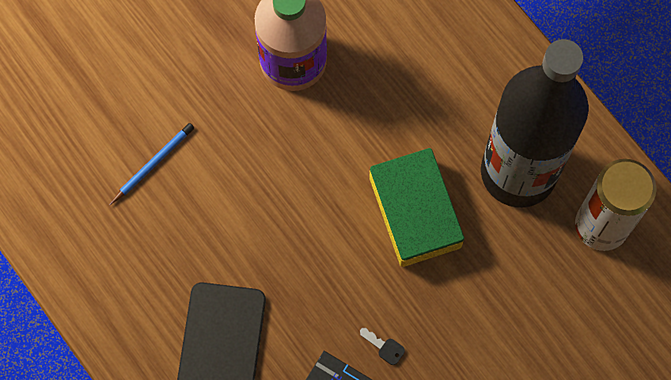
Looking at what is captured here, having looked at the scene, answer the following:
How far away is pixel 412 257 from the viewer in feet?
4.642

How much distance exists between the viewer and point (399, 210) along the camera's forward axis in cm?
142.4

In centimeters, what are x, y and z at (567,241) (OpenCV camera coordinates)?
(22.5, 5.0, 144.9)

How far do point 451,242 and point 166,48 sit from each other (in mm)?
352

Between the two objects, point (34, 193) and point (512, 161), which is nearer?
point (512, 161)

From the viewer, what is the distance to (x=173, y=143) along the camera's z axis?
147.0cm

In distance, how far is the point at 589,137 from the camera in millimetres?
1480

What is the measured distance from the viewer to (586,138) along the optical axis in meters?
1.479

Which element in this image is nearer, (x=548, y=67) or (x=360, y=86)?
(x=548, y=67)

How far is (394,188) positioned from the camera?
1430 millimetres

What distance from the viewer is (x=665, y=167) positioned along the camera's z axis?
220.4cm

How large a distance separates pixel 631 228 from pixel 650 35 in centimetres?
94.8

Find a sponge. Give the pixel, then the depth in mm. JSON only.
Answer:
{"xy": [416, 207], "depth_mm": 1425}

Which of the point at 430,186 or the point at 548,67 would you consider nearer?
the point at 548,67

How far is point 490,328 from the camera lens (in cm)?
142.5

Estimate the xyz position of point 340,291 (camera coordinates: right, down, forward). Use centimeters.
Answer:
(0.5, 9.8, 143.5)

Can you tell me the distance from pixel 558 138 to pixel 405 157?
206 millimetres

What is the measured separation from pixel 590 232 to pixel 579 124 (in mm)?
163

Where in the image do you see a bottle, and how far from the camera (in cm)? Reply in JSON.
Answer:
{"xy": [291, 42], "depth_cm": 138.8}
